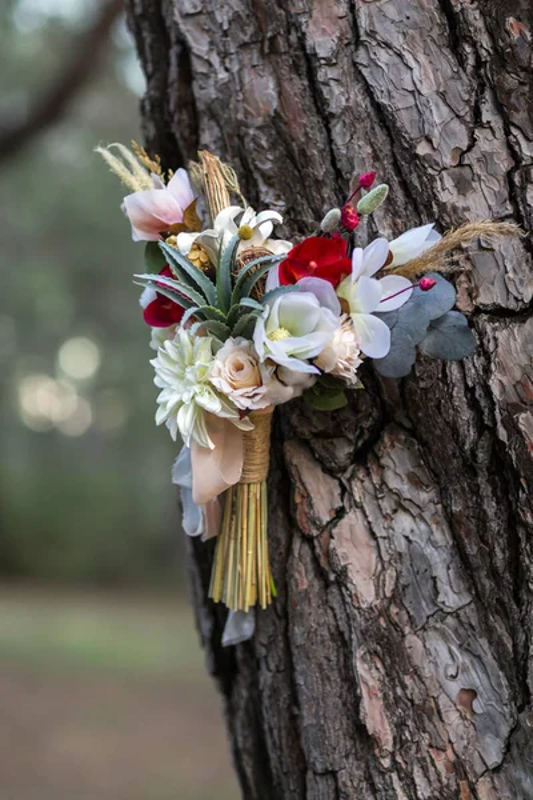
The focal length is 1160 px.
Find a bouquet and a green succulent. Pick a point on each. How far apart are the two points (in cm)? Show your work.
Bouquet: pixel (269, 335), depth ≈ 88.9 cm
Green succulent: pixel (209, 295), depth ≈ 91.5 cm
Gap in the image plane ≈ 5.8 cm
Depth gap = 91.5 − 88.9 = 2.6 cm
Distance = √(gap in the image plane² + depth gap²) = √(5.8² + 2.6²) = 6.4 cm
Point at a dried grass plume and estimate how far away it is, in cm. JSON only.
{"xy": [452, 244], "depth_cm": 87.4}
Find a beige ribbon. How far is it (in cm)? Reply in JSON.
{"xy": [216, 460], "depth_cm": 93.5}
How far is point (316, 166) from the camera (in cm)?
96.9
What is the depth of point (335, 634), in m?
0.98
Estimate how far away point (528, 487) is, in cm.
91.1
